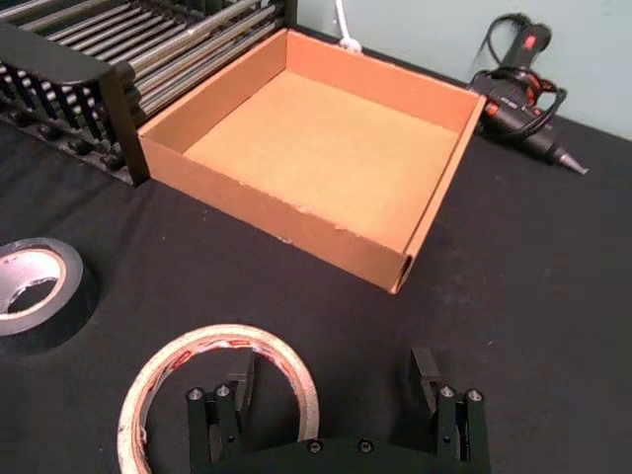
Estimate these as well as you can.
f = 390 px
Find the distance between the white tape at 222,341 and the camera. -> Somewhere near 8.3 in.
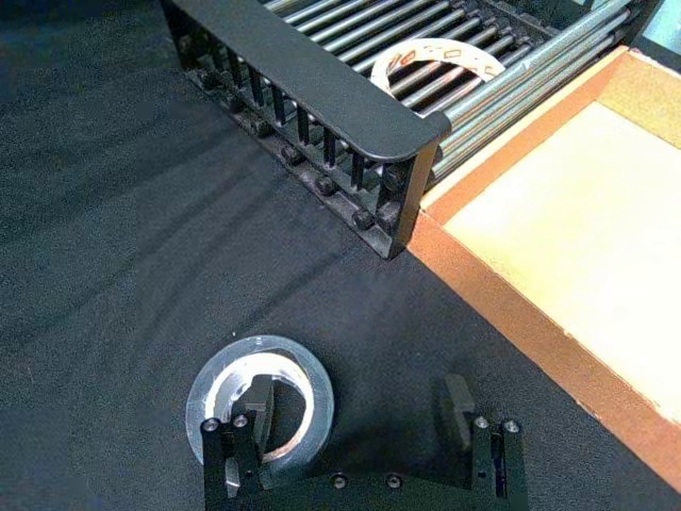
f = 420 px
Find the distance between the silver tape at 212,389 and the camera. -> Somewhere near 6.8 in.
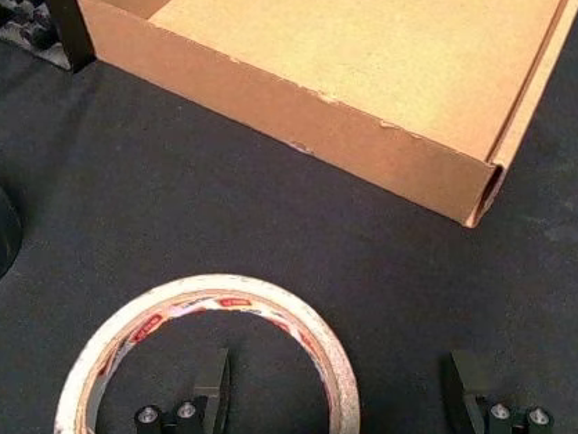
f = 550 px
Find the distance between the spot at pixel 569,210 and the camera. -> Somewhere near 8.7 in.
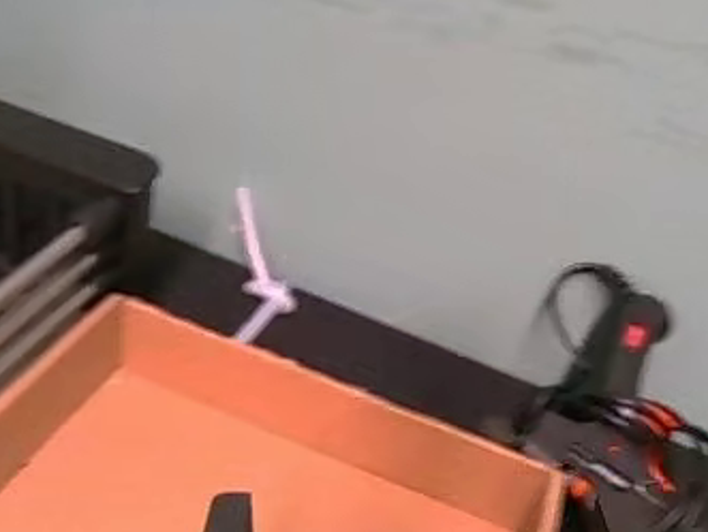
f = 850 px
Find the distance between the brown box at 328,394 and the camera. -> Somewhere near 13.5 in.
